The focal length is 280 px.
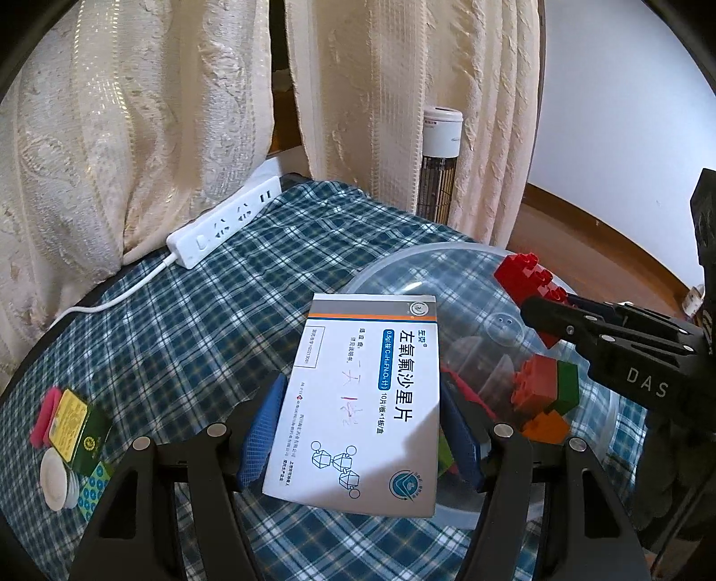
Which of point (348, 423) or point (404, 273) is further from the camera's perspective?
point (404, 273)

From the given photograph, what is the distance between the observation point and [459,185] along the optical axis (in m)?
0.726

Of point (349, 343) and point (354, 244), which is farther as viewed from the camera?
point (354, 244)

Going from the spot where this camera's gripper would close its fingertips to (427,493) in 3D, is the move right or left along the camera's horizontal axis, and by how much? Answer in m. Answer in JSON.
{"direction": "right", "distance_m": 0.023}

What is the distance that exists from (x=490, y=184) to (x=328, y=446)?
1.178 meters

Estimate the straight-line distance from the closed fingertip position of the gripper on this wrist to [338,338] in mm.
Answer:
24

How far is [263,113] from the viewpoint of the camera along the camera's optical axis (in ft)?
0.864

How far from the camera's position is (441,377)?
0.348ft

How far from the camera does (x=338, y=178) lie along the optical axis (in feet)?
1.620

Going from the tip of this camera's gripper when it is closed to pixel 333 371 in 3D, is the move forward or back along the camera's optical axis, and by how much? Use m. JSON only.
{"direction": "back", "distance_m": 0.021}

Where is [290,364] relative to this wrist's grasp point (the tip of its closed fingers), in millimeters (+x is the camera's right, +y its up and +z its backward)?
(-50, -11, -64)

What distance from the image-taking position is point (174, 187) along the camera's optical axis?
284 millimetres

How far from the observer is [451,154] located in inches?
18.70

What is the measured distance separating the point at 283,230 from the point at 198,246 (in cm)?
10.7

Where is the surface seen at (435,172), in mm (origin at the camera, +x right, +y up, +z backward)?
(158, 272, -513)

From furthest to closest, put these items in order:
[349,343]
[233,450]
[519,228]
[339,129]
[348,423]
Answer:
[519,228] > [339,129] > [349,343] > [348,423] > [233,450]

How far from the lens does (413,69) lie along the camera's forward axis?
301mm

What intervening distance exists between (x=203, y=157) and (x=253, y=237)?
0.119 m

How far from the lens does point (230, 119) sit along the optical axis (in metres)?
0.220

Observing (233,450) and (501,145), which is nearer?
(233,450)

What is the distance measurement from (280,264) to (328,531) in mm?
244

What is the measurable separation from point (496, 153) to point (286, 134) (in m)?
0.867

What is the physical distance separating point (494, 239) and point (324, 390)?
4.706 ft

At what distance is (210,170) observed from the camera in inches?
9.37

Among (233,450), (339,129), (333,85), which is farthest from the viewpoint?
(339,129)

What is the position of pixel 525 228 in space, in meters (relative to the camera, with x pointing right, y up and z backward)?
(1.187, 0.532, -1.657)

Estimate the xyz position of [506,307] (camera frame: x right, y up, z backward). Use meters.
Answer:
(0.133, -0.005, -0.224)
